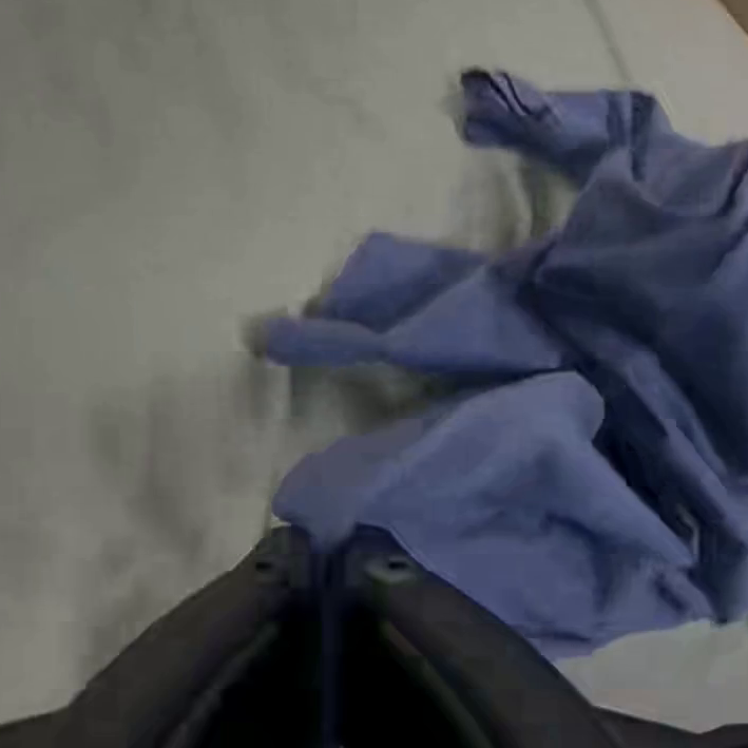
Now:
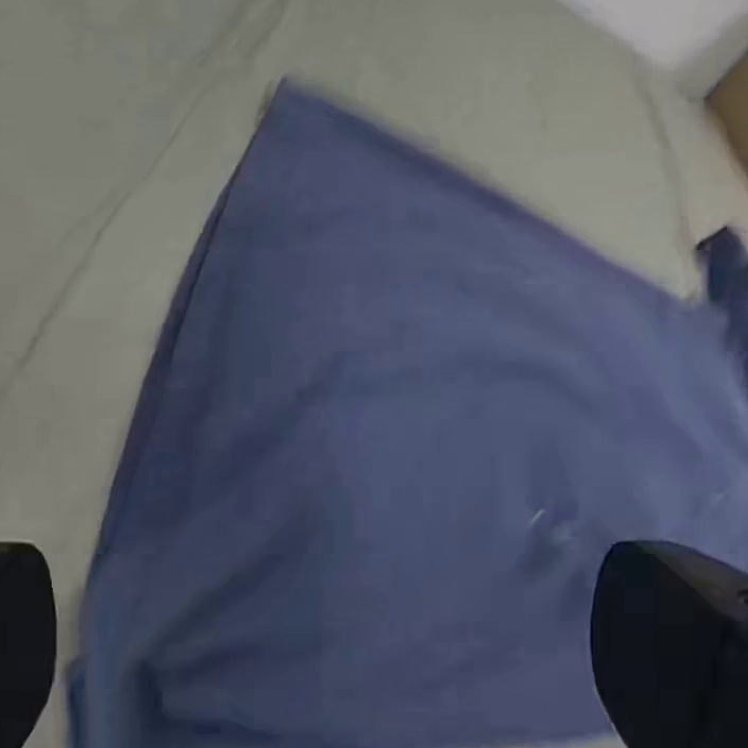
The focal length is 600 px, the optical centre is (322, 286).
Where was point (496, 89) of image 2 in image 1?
out of view
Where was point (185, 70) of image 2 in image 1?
out of view
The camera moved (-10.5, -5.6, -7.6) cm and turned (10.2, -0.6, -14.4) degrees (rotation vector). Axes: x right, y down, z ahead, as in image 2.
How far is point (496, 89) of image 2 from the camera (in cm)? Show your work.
Same point in image 1: out of view, so can't triangulate
Depth by eye ≈ 58.0 cm
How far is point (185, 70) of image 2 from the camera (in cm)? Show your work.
Same point in image 1: out of view, so can't triangulate
Depth by eye ≈ 38.5 cm
